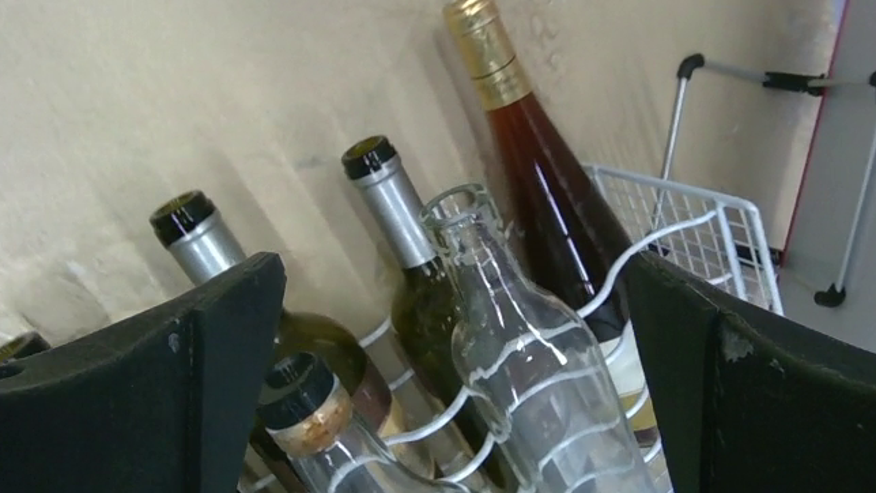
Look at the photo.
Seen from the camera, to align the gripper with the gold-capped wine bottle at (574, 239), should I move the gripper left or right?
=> right
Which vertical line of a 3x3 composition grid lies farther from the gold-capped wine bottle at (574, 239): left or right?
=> left
